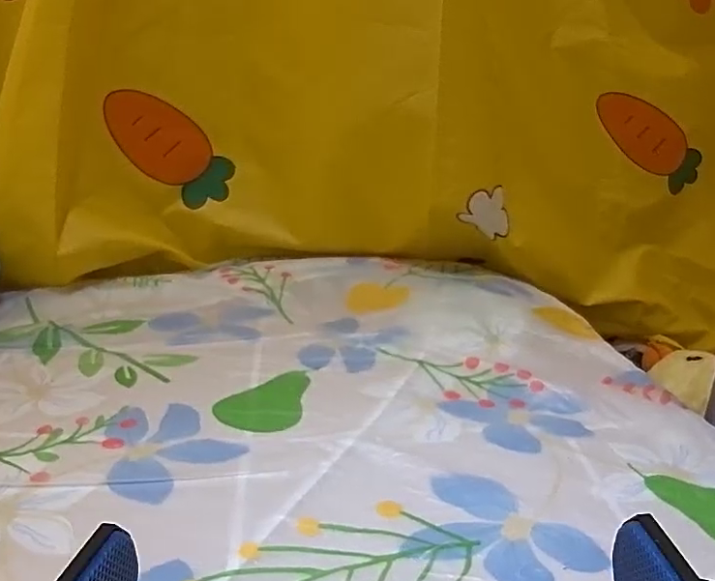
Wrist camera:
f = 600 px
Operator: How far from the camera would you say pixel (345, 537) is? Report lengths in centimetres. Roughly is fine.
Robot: ~26 centimetres.
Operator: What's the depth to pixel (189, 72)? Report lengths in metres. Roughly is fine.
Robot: ~0.57 metres.
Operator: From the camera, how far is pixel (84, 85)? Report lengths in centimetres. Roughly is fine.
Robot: ~51 centimetres.
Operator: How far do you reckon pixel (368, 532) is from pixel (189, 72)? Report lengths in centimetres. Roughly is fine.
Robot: ~50 centimetres.
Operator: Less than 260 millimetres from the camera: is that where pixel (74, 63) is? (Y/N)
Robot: N.
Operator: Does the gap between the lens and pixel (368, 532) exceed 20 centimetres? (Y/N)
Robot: Y.
